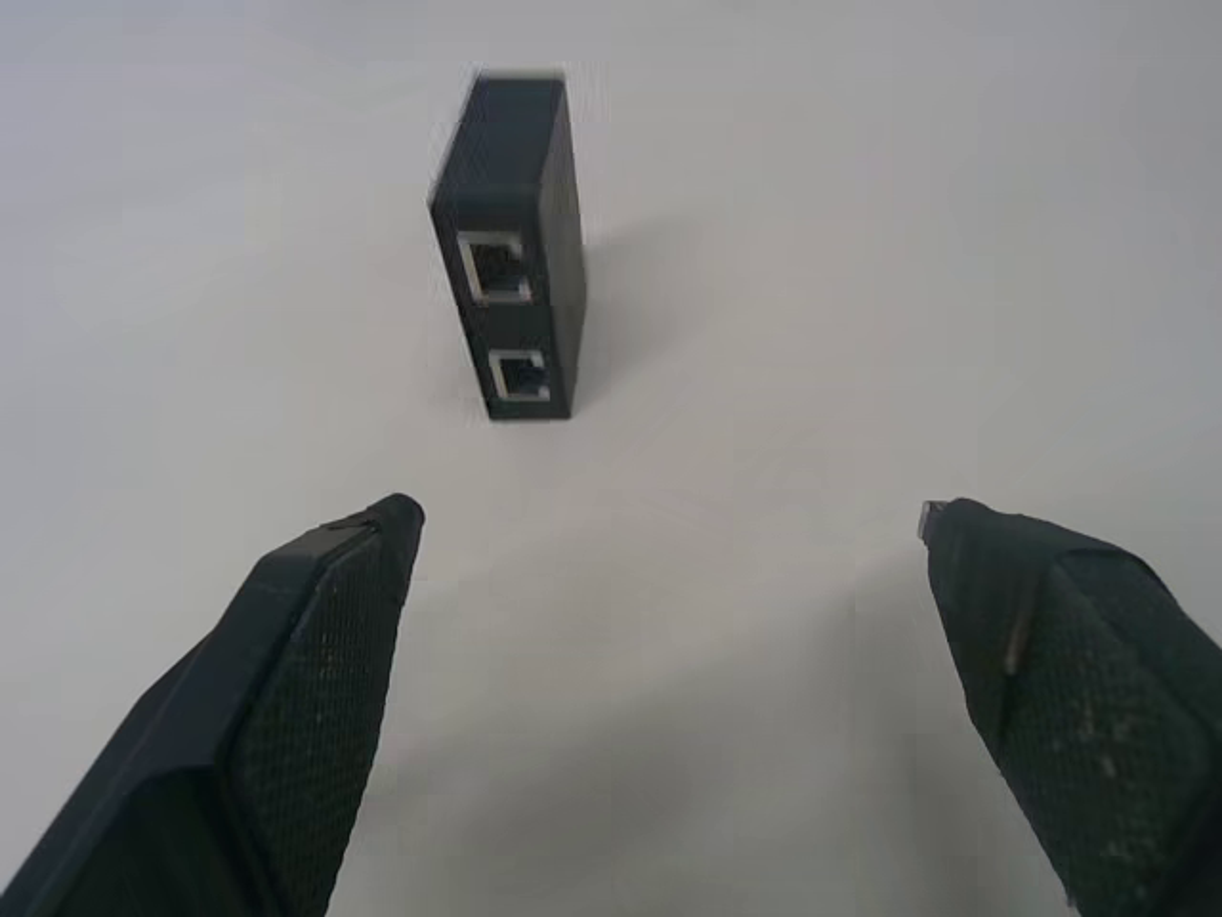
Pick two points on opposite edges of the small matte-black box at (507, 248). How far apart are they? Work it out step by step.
True size ≈ 6.9 cm
Edge pixels: (491, 74), (524, 416)
Apparent size = √((524 − 491)² + (416 − 74)²) = 344 px
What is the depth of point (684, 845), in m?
0.10
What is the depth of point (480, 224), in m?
0.13
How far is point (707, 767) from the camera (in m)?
0.11
